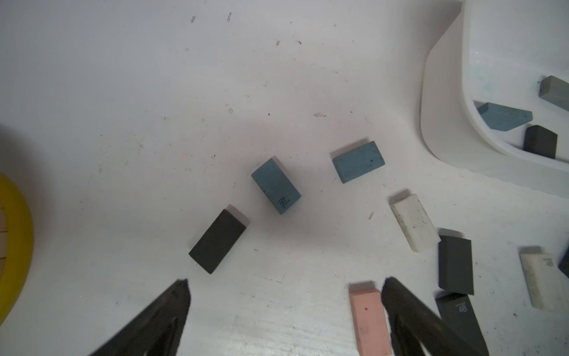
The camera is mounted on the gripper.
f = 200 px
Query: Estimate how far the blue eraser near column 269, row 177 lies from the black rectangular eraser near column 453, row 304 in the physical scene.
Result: Approx. 18.7cm
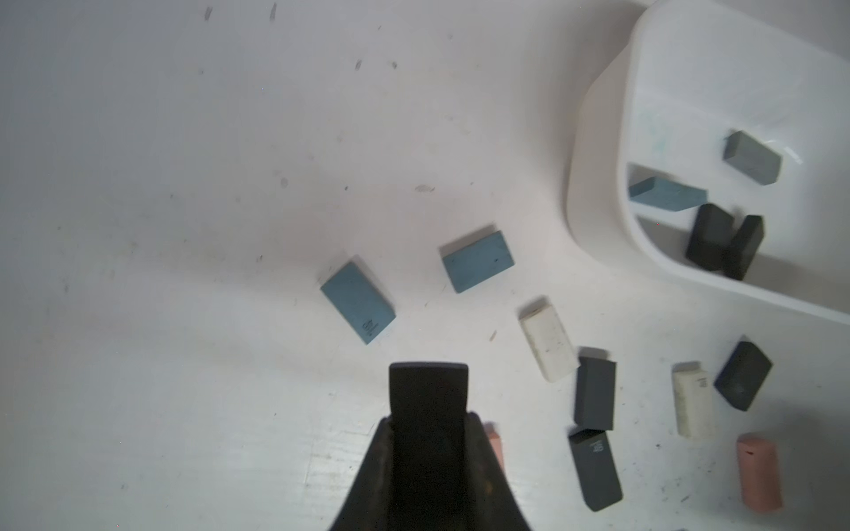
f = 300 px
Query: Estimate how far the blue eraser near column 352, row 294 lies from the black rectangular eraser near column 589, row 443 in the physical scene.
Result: Approx. 18.4cm
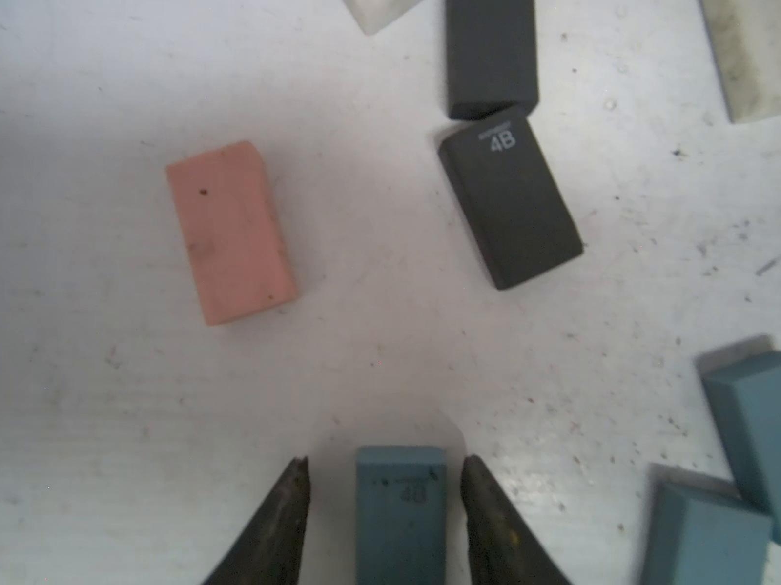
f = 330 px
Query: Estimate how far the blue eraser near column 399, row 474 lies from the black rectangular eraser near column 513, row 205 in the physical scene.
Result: Approx. 7.4cm
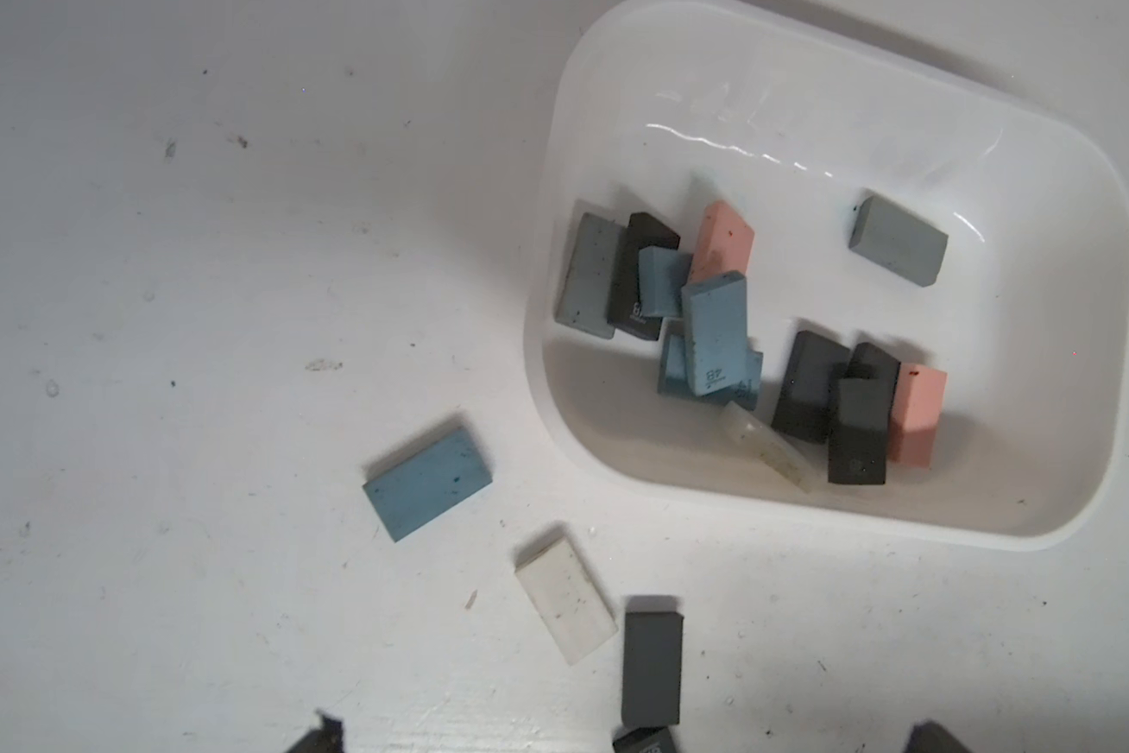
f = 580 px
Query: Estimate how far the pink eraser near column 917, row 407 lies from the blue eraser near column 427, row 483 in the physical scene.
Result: Approx. 21.9cm
